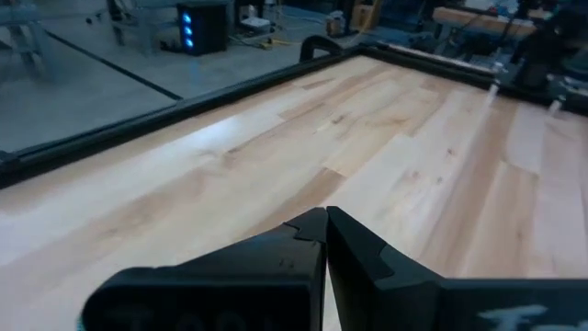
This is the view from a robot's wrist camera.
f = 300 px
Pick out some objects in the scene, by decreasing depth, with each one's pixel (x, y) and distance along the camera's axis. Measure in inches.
black computer tower: [203, 28], 125.0 in
wooden workbench: [454, 17], 72.2 in
wooden workbench: [462, 180], 14.0 in

